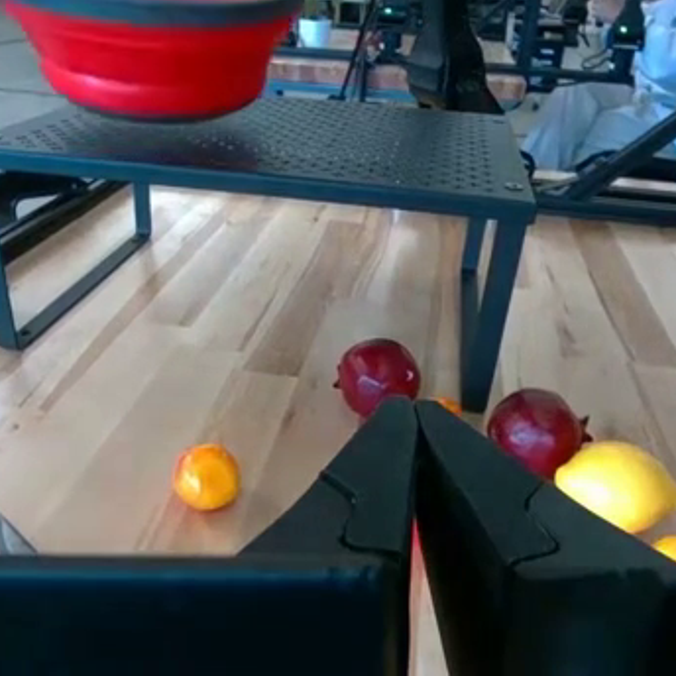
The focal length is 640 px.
In terms of the image's left and right, which way does the red apple go to reach the orange at (205,478)?
=> left
The orange at (205,478) is the goal: which vertical direction on screen gets the red apple there?
=> down
